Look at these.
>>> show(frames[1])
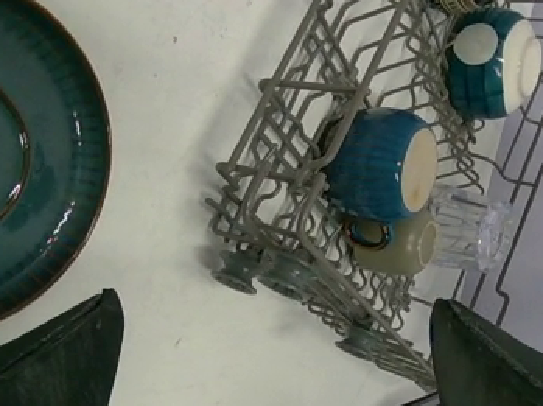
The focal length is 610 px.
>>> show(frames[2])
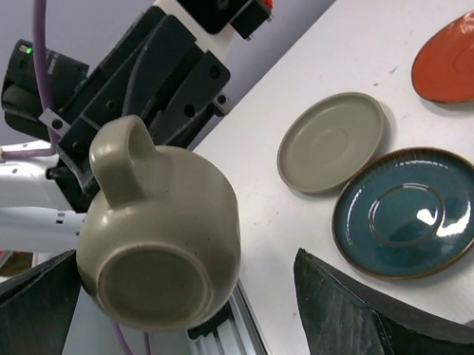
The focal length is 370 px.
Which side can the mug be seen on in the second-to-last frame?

Right

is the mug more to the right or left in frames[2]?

Left

